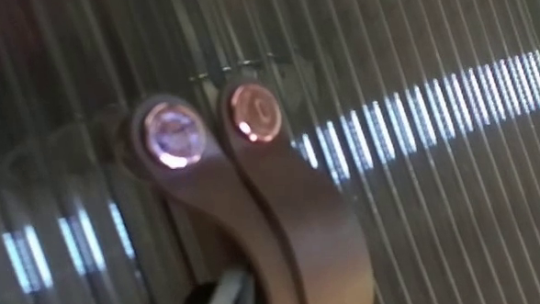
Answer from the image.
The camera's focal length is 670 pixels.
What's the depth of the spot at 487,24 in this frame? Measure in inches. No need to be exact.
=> 11
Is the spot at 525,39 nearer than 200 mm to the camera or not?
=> no
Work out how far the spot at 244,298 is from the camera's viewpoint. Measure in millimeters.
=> 138
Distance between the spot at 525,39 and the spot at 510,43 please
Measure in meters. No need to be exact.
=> 0.01
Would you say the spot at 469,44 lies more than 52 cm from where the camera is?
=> no
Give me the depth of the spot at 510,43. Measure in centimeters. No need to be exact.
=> 27
